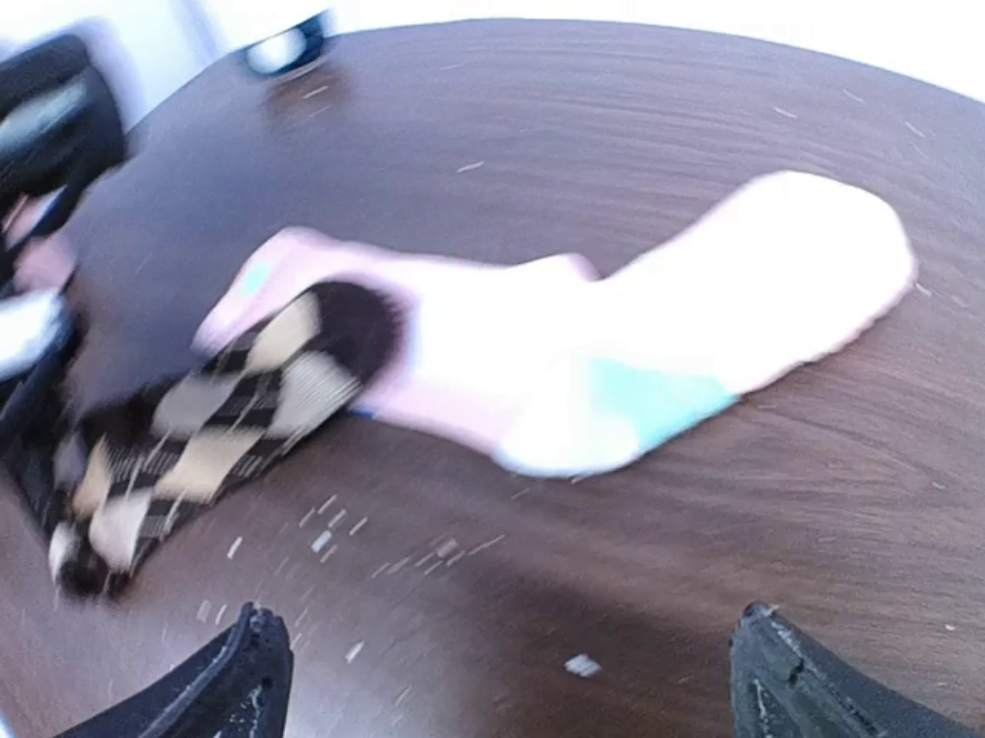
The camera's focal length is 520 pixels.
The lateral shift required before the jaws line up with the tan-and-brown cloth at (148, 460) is 16.9 centimetres left.
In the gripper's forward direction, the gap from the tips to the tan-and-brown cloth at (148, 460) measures 10.9 centimetres.
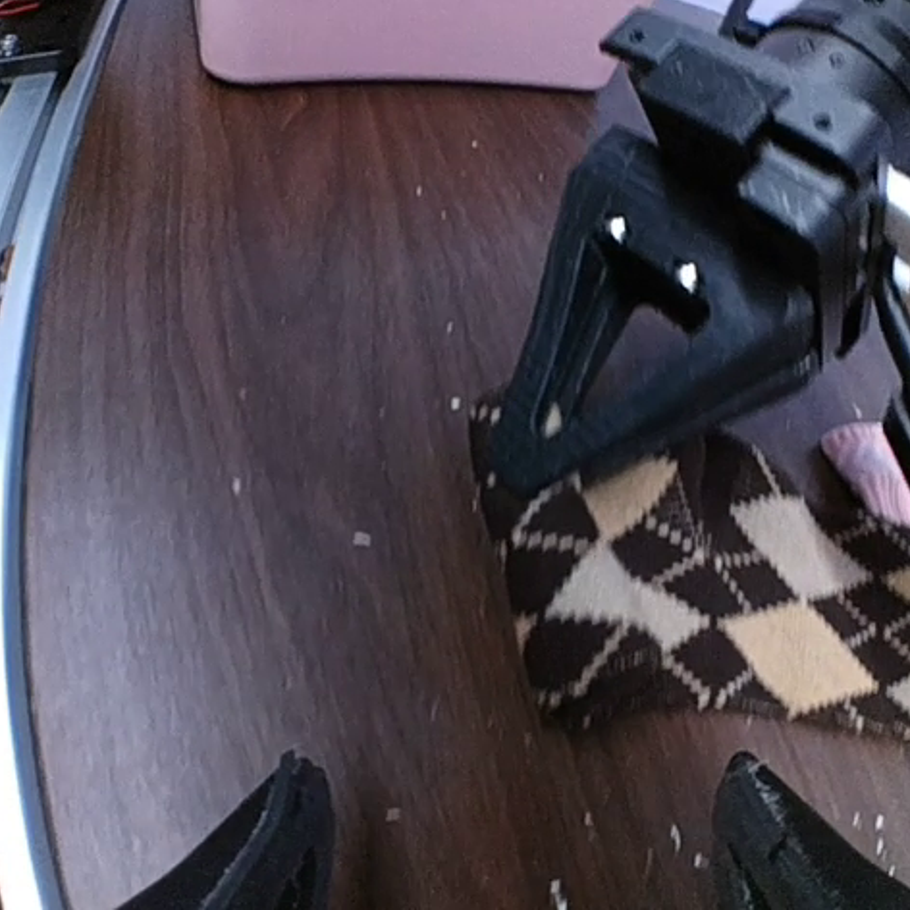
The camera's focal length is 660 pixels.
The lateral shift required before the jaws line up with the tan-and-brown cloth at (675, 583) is 4.1 centimetres right.
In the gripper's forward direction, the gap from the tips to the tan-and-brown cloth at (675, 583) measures 7.3 centimetres.
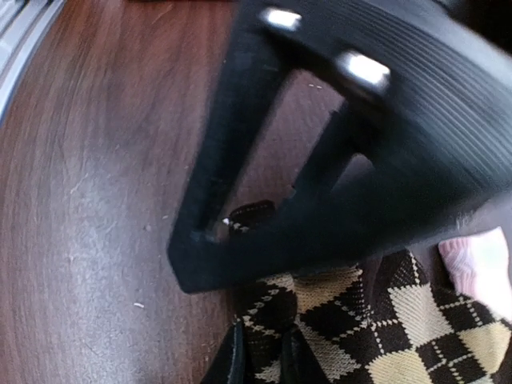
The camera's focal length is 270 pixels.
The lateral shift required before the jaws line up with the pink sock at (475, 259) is 13.5 centimetres right.
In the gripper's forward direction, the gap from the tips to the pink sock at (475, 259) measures 4.0 centimetres.
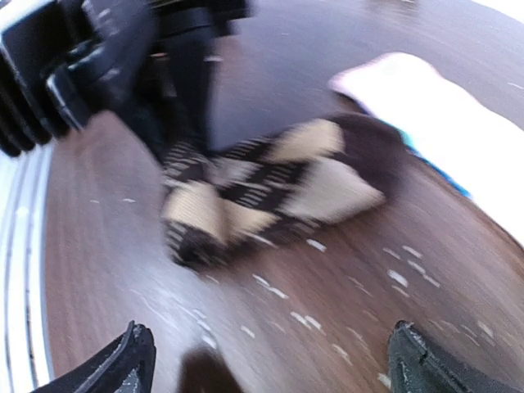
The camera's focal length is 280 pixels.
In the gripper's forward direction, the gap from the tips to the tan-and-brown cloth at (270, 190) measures 7.3 centimetres.
